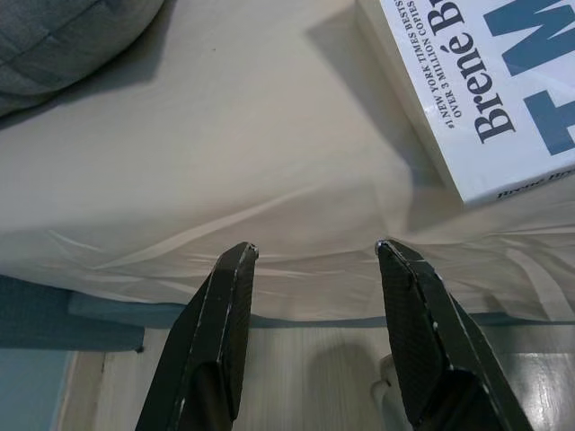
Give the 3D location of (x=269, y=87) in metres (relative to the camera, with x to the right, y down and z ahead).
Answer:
(-0.013, -0.079, 0.225)

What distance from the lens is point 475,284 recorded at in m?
0.25

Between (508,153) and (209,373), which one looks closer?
(209,373)

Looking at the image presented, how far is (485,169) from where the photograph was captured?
146mm

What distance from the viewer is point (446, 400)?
71mm

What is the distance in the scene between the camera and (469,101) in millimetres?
149

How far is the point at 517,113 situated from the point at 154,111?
8.52 inches

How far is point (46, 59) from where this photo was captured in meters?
0.26

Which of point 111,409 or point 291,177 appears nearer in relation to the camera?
point 291,177

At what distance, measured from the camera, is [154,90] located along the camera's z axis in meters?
0.27

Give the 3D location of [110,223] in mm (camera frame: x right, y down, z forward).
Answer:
(-120, 4, 247)

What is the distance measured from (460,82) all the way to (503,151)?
3.3 centimetres

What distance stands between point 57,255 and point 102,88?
0.14 metres

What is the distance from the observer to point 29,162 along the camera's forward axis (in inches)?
10.99

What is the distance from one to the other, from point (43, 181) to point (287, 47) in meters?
0.20

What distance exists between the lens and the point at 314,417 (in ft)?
1.68

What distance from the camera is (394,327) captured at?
95mm

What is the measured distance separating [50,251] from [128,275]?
2.43 inches

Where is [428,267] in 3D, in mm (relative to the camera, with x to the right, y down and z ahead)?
(32, 12, 87)

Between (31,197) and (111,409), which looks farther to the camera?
(111,409)

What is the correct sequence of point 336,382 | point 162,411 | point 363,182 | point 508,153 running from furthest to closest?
point 336,382
point 363,182
point 508,153
point 162,411

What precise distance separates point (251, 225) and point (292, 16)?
0.464ft

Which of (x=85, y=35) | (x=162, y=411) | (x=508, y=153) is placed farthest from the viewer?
(x=85, y=35)
